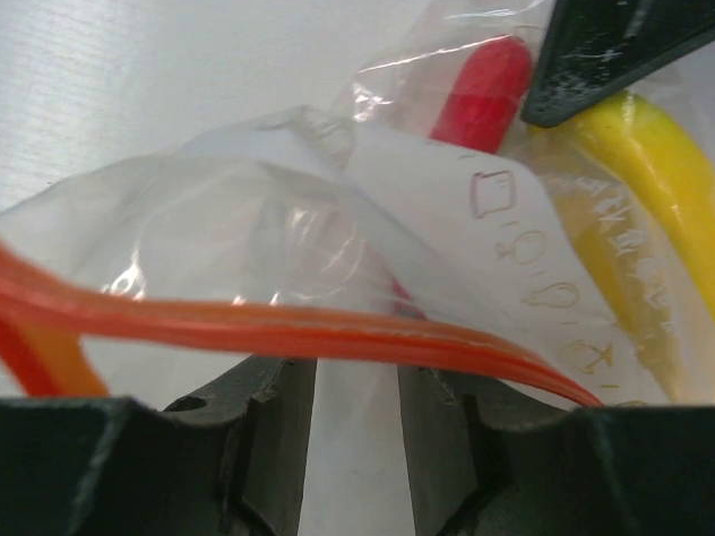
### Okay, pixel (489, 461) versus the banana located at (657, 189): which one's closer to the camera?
pixel (489, 461)

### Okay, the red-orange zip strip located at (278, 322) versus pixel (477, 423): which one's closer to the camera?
pixel (477, 423)

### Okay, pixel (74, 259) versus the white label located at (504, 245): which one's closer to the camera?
white label located at (504, 245)

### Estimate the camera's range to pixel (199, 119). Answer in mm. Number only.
163

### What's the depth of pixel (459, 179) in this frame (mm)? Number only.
106

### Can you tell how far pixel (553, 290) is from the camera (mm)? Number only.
113

